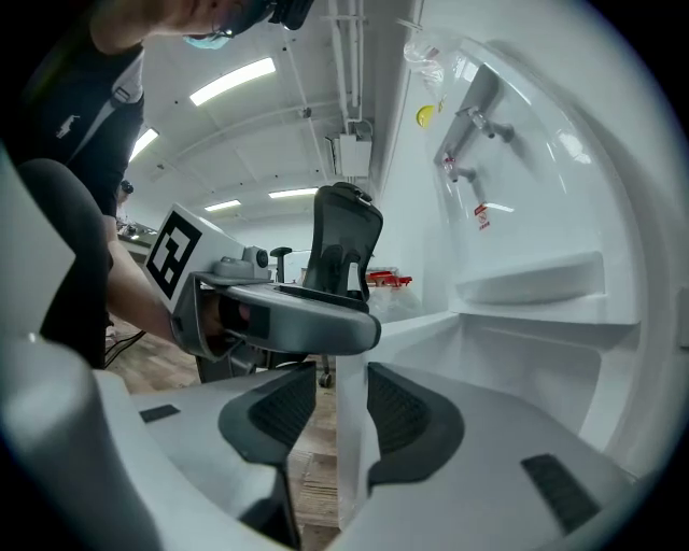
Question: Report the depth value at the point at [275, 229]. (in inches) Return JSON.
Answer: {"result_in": 185.0}

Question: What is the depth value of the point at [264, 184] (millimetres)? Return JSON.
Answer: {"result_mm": 3709}

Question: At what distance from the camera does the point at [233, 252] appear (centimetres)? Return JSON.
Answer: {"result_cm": 11.8}

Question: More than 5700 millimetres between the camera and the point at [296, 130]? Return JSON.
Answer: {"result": false}

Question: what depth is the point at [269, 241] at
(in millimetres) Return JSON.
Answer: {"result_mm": 4665}

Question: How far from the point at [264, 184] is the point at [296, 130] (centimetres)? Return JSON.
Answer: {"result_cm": 187.7}

